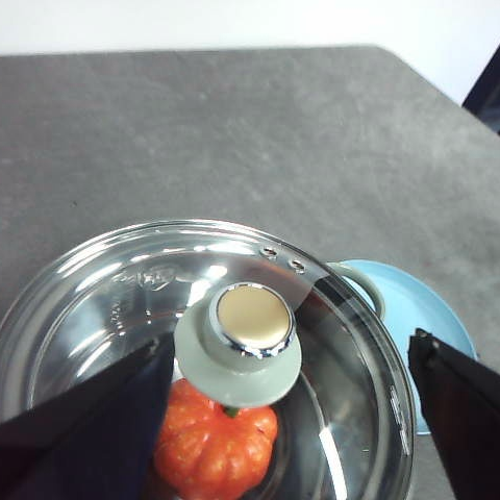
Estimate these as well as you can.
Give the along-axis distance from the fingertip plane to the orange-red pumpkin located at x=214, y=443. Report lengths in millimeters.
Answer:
about 105 millimeters
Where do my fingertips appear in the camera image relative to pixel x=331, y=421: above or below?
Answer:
above
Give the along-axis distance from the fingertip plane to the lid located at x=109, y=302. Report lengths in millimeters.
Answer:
about 174 millimeters
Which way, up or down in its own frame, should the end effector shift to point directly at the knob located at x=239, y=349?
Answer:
down
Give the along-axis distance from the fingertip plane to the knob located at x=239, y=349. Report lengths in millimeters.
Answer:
about 84 millimeters
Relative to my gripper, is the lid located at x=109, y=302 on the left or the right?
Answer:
left
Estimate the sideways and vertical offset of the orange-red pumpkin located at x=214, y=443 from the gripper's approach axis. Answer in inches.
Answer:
left by 1.8 inches; down by 5.1 inches
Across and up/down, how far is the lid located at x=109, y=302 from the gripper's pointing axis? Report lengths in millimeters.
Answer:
left by 125 millimeters; down by 74 millimeters
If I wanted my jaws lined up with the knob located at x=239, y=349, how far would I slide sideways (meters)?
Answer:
left by 0.026 meters
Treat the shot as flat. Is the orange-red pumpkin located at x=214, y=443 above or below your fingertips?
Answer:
below
